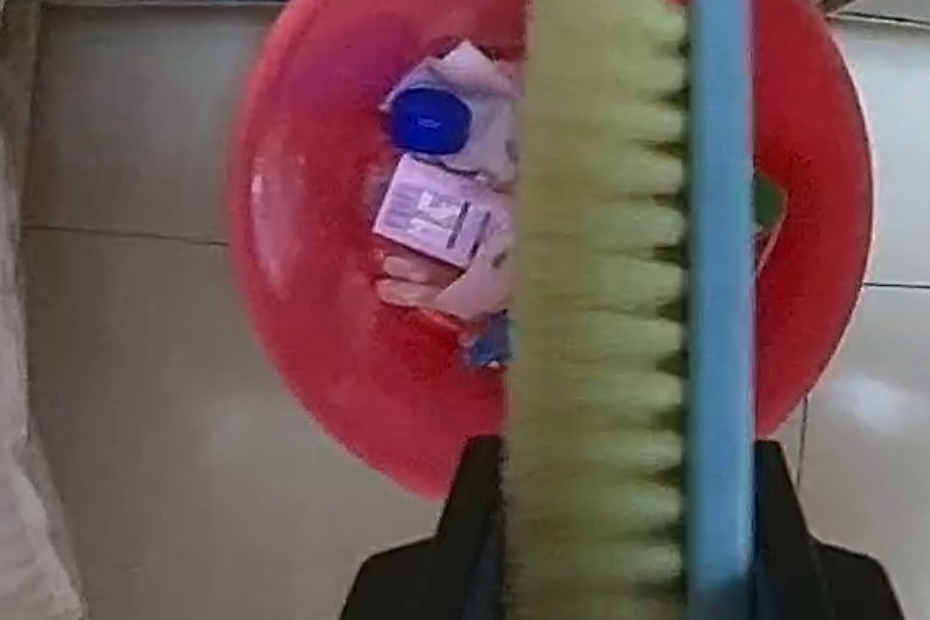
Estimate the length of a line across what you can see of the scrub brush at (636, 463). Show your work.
Real size ≈ 2.4 cm
Endpoints: (508, 468), (751, 459)
Apparent size = sqrt((751 - 508)^2 + (468 - 459)^2) = 243 px
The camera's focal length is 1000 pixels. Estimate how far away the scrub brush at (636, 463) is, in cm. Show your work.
Distance = focal length * real size / apparent size = 1000 * 2.4 / 243 = 9.9 cm
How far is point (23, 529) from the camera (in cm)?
40.0
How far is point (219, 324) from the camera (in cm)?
48.2
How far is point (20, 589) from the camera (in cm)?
38.6
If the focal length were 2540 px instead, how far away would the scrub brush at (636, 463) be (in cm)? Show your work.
Distance = focal length * real size / apparent size = 2540 * 2.4 / 243 = 25.1 cm
